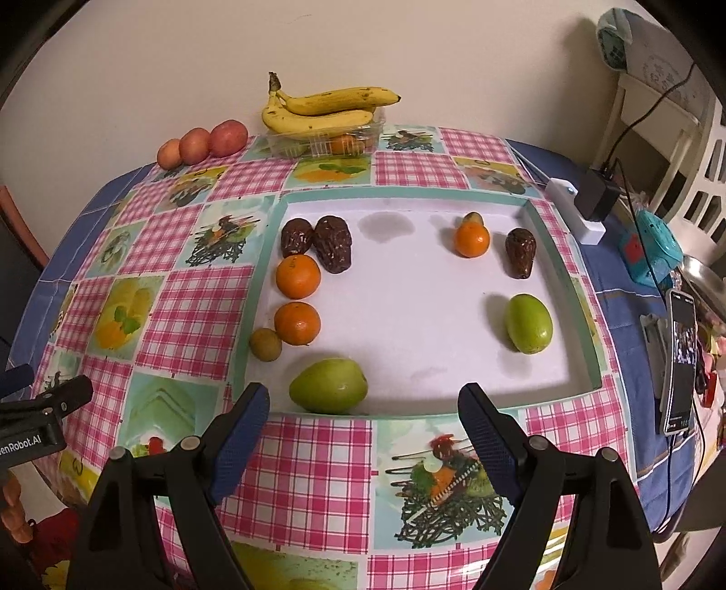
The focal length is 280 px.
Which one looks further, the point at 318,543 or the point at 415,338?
the point at 415,338

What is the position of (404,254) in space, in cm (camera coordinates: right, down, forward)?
(4.1, -5.6, 26.6)

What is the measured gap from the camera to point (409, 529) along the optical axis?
0.145 m

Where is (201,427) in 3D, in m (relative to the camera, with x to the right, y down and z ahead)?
(-0.132, 0.095, 0.188)

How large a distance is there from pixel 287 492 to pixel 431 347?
156 mm

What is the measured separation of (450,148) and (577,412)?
0.434 metres

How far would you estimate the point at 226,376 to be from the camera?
21.3 centimetres

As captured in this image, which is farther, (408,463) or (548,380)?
(548,380)

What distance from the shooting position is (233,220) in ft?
1.040

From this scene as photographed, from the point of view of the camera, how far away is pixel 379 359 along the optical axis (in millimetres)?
214

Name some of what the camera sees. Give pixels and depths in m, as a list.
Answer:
- shallow white tray (562,290): 0.222 m
- small brown fruit (265,344): 0.202 m
- green fruit (328,385): 0.170 m
- lone date (520,258): 0.235 m

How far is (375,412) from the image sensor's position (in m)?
0.193

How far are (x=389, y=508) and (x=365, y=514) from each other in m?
0.016

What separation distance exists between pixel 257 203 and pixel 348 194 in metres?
0.128

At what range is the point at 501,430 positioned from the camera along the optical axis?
0.242 feet

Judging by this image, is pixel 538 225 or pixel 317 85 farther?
pixel 317 85

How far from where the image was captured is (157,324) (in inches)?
9.54

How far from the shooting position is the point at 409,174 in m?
0.338
